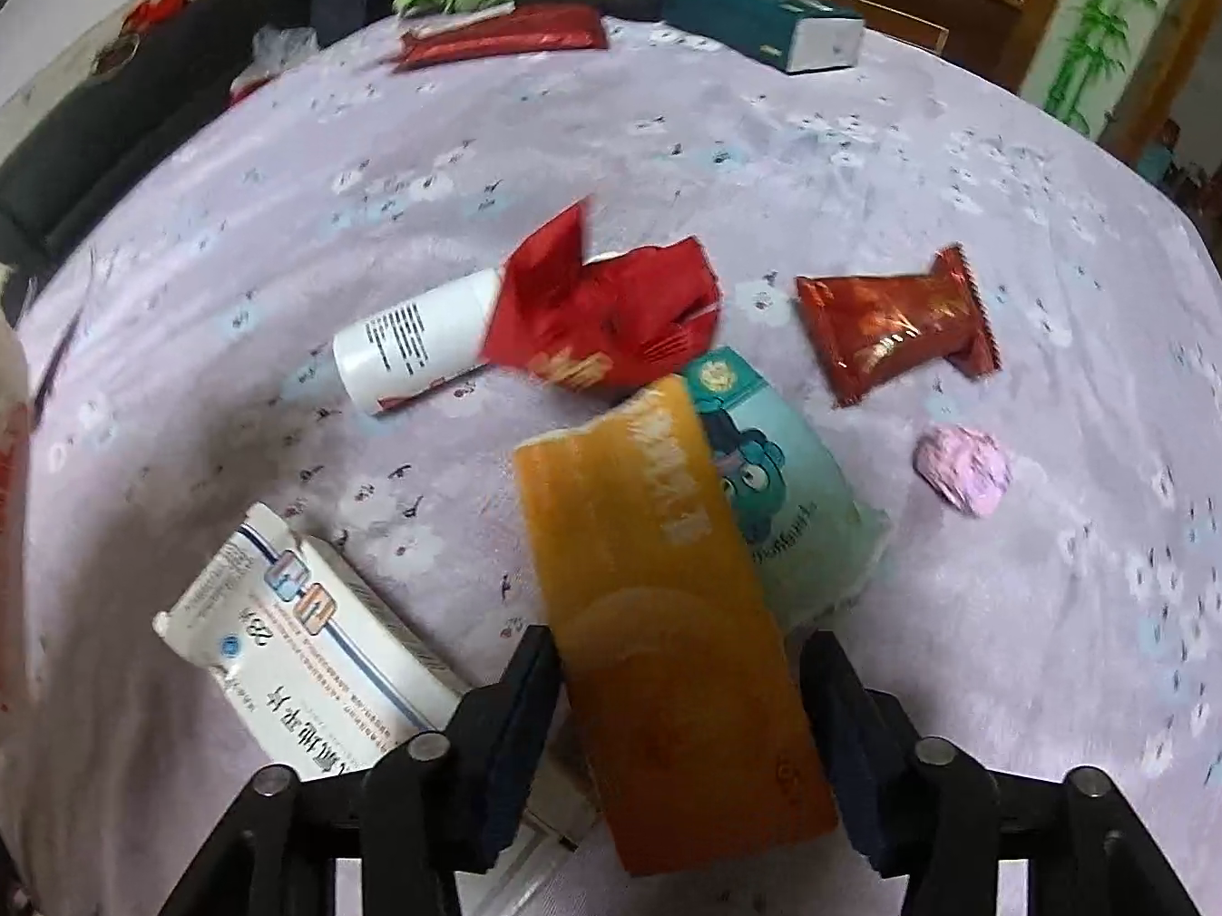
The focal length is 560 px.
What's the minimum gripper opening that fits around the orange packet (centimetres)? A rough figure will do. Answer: 4
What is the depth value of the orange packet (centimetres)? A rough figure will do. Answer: 10
